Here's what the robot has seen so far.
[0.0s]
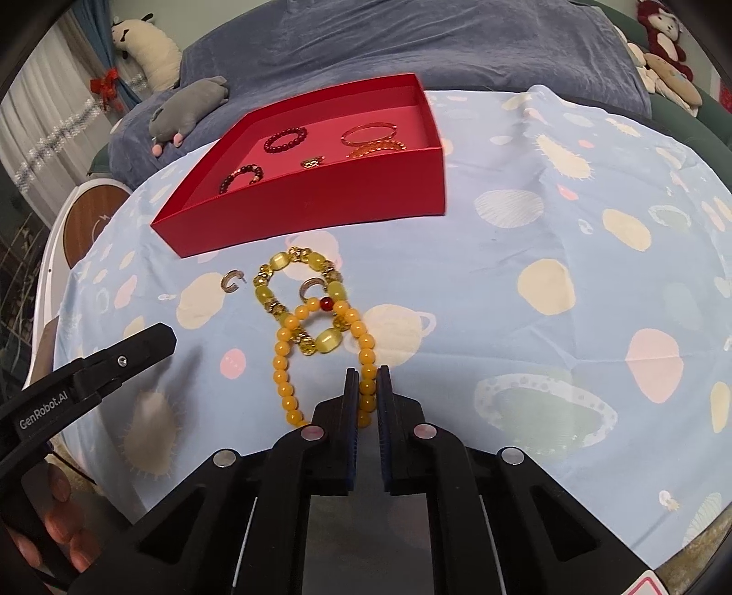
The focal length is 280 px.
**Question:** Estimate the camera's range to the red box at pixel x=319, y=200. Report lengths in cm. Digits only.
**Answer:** 17.2

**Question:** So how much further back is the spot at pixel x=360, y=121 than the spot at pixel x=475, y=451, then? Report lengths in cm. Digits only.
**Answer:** 22.2

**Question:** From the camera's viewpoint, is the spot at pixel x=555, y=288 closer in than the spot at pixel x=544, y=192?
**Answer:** yes

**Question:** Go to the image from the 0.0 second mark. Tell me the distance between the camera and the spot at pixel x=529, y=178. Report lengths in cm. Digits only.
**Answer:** 17.2

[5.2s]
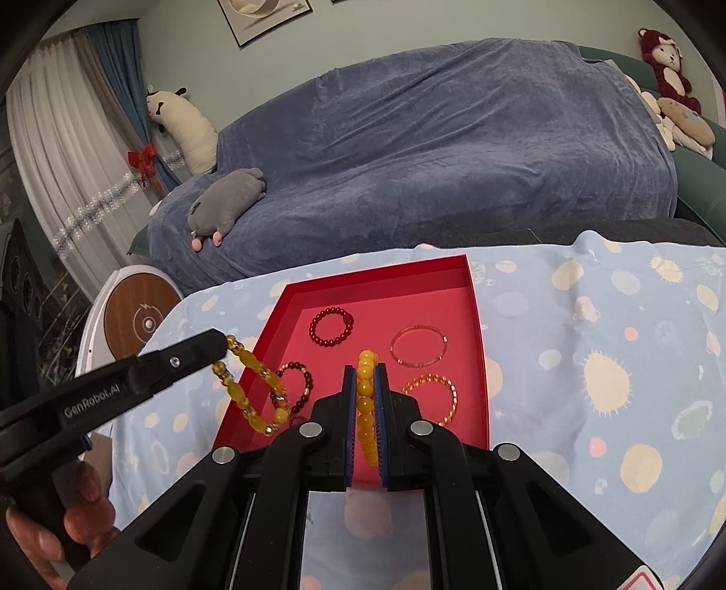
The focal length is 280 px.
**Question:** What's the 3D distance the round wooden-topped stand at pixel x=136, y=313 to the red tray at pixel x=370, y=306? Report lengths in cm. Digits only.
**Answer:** 108.7

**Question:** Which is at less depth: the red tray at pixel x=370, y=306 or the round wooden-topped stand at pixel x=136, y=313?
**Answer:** red tray

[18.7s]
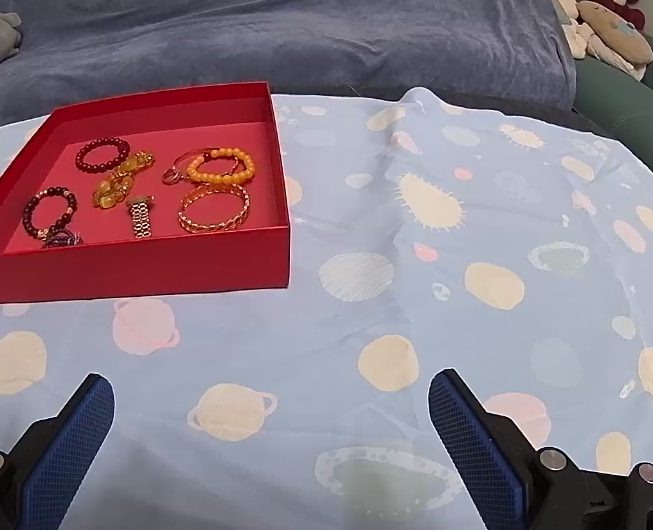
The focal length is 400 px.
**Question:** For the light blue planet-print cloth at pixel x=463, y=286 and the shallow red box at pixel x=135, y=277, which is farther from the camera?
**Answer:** light blue planet-print cloth

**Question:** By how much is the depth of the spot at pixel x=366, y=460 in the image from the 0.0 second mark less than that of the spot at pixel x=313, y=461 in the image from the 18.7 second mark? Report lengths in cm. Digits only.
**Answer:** 6.7

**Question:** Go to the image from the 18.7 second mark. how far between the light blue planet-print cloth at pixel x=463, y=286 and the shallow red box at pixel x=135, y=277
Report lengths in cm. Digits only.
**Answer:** 21.5

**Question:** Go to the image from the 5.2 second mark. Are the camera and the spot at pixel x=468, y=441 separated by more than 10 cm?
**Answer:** yes

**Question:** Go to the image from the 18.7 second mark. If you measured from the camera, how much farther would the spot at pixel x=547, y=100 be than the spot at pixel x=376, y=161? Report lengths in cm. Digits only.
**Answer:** 63.2

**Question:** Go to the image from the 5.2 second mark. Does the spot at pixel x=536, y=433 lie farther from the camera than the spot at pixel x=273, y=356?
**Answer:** no

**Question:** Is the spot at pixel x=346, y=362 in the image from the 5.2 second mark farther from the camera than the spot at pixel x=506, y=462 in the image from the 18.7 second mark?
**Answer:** yes

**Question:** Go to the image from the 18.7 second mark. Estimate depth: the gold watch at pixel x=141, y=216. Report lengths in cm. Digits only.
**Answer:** 28.0

